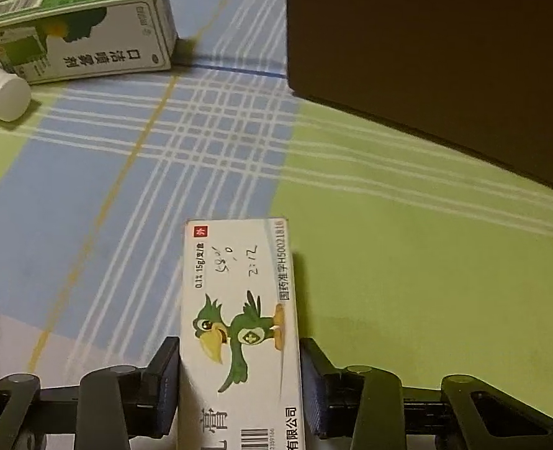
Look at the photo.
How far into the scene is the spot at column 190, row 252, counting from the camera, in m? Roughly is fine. It's roughly 0.15 m from the lens.
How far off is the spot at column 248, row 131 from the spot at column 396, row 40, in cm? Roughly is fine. Roughly 9 cm.
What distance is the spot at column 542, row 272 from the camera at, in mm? It's roughly 194 mm from the lens.
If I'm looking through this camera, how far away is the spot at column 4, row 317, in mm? It's about 180 mm away.
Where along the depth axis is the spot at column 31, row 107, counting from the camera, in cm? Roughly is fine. 26 cm.
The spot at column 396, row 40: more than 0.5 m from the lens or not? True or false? False.
